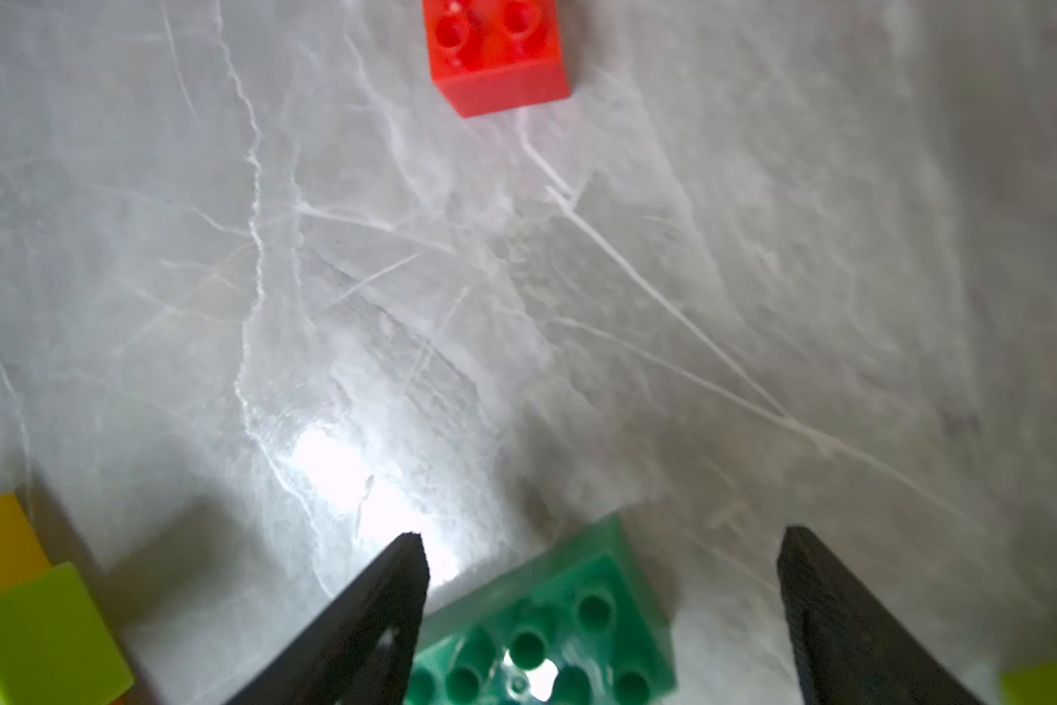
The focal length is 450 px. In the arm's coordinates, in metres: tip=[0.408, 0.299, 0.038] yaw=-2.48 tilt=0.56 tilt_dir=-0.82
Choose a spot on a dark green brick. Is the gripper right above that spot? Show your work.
Dark green brick: pixel (543, 633)
Going straight down, the gripper lands at: (597, 538)
Gap right in the image ≈ -0.011 m
Gap up in the image ≈ -0.016 m
Image right, in the arm's axes = (cos(yaw), sin(yaw)) = (cos(-2.48), sin(-2.48)) = (-0.789, -0.614)
Image up, in the arm's axes = (-sin(yaw), cos(yaw)) = (0.614, -0.789)
Move = gap right * image right + gap up * image up = -0.011 * (-0.789, -0.614) + (-0.016) * (0.614, -0.789) = (-0.001, 0.019) m
Goal = tip + move = (0.408, 0.299) + (-0.001, 0.019) = (0.407, 0.318) m
Distance to move = sqrt((-0.001)^2 + 0.019^2) = 0.019 m
Lined up (within 0.02 m)? 0.019 < 0.02, so yes
